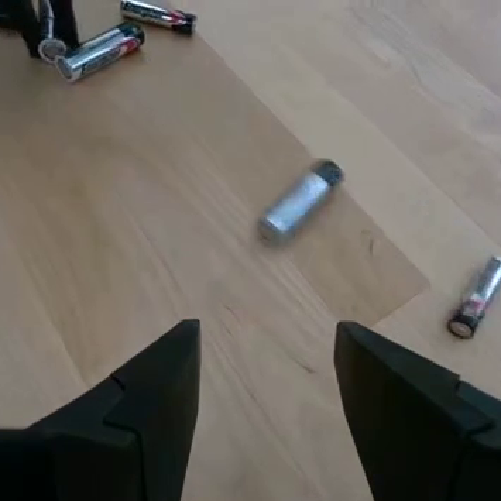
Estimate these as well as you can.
Project the fingertip-to-small battery at <466, 319> vector onto the approach axis: how long is it (cm)? 7.1 cm
